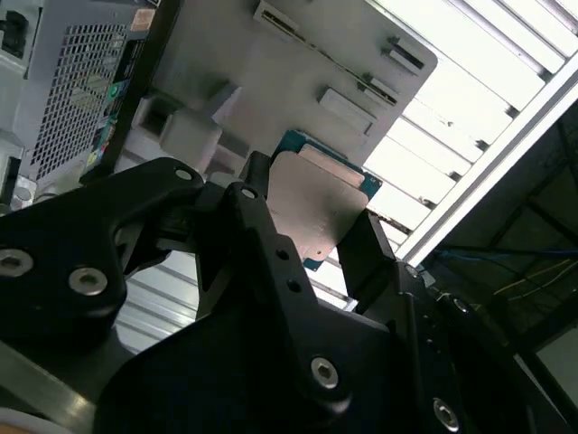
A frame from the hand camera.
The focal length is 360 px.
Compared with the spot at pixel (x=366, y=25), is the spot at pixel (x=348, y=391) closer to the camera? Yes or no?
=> yes
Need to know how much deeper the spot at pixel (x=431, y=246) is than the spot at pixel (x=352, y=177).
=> 10.7 in
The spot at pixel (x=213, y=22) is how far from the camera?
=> 11.9 in
